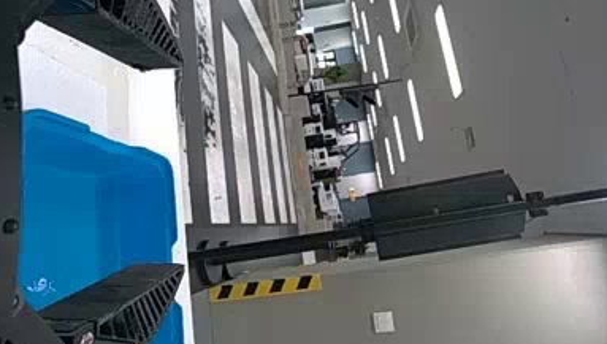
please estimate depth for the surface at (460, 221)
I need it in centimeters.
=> 158.3 centimeters
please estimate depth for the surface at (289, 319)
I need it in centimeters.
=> 233.7 centimeters
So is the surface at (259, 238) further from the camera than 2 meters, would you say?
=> Yes
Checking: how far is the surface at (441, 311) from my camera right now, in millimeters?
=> 2209 millimeters
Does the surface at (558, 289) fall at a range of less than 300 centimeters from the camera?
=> Yes
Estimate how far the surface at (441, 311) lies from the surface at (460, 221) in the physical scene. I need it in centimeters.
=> 93.1 centimeters
